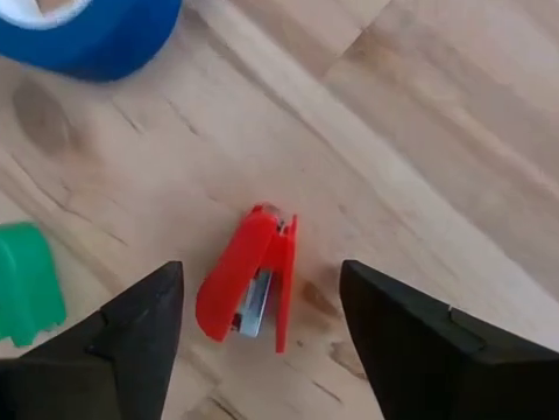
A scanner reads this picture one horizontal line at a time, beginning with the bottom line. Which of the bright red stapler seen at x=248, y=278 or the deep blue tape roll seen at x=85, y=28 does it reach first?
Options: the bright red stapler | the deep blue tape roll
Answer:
the bright red stapler
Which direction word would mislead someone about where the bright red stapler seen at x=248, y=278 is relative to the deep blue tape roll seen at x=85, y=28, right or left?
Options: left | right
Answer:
left
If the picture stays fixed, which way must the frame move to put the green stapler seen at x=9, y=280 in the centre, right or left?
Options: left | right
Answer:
left
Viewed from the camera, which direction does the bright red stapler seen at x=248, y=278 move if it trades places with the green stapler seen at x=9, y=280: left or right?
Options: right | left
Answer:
left
